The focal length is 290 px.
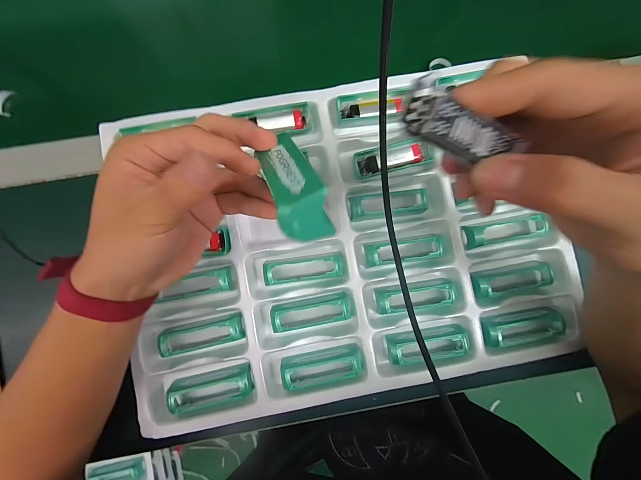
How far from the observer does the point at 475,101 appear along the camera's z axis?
113 millimetres

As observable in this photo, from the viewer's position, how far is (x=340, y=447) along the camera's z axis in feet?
0.86

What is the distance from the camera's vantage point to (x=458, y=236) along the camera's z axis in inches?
11.89

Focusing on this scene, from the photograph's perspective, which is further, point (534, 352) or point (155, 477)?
point (155, 477)

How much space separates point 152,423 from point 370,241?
11.05 inches

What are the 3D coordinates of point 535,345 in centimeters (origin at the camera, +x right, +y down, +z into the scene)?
(21.6, 10.6, 29.2)

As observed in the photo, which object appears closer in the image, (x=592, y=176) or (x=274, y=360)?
(x=592, y=176)

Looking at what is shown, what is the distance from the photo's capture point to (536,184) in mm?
107

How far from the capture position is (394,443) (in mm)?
264

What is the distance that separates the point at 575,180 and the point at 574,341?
0.917ft

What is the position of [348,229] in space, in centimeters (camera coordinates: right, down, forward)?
(2.9, -1.1, 30.0)

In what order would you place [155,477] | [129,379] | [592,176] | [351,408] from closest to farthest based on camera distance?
[592,176], [129,379], [351,408], [155,477]

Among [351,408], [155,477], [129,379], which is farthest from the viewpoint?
[155,477]

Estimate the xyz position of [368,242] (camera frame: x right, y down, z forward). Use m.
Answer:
(0.052, 0.002, 0.317)

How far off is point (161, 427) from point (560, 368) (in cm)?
40.5

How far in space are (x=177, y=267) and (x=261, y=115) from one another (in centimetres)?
18.4

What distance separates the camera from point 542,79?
0.346ft

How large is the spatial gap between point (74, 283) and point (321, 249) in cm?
20.9

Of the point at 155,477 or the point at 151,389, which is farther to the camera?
the point at 155,477

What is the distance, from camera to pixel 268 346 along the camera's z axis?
0.982ft

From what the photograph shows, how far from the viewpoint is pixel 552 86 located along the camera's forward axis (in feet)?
0.34

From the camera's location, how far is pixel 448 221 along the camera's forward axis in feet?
0.99

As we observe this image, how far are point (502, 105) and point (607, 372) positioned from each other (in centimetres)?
31.3
